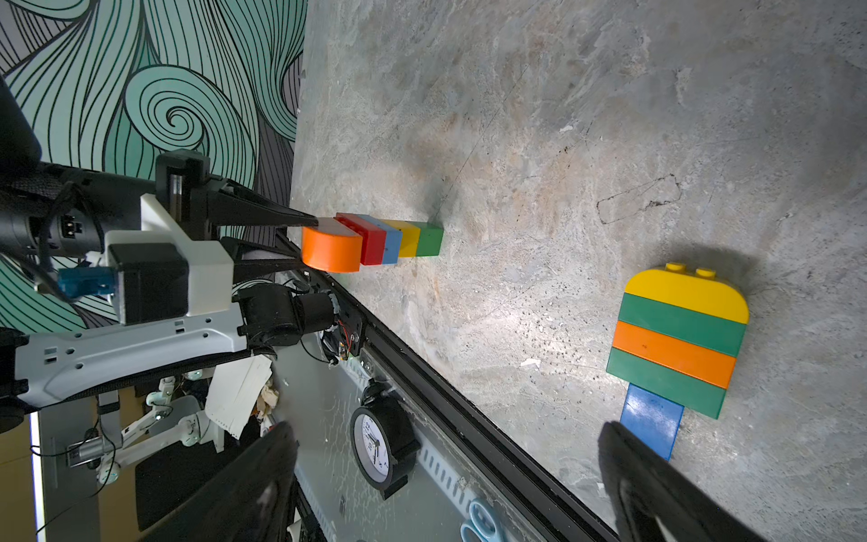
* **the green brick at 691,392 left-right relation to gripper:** right
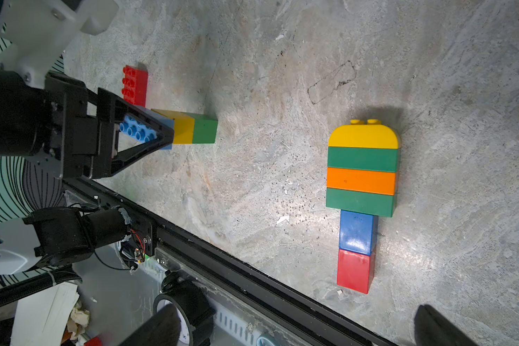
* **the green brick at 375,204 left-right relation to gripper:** right
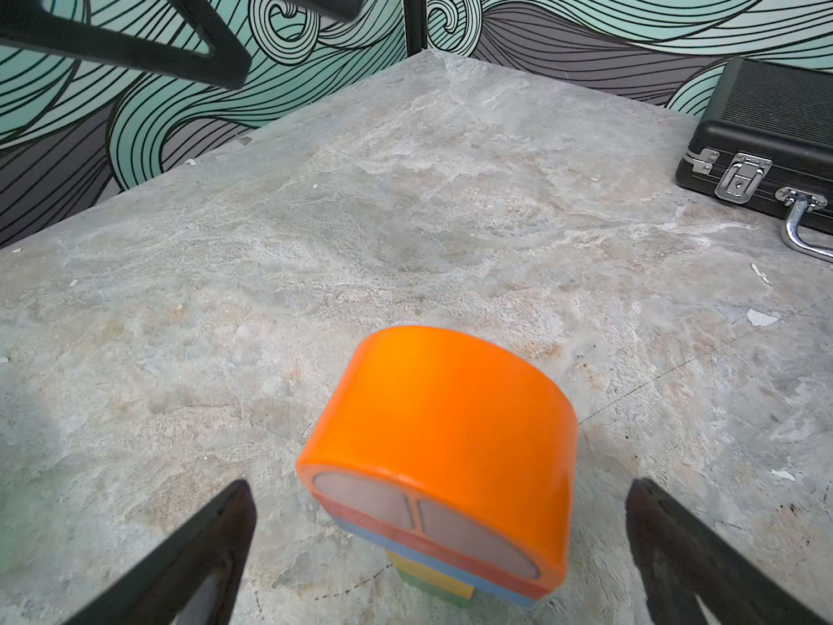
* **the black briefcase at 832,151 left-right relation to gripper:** right
